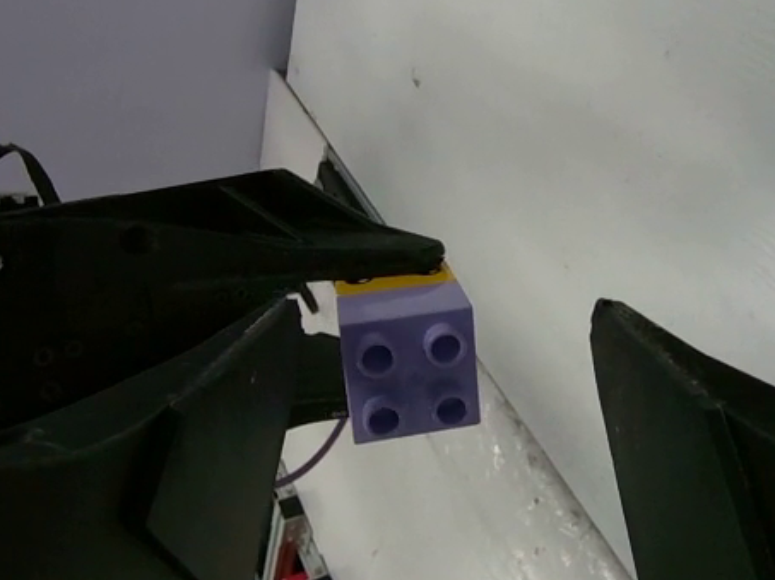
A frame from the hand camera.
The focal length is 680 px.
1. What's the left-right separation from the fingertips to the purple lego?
0.3 inches to the left
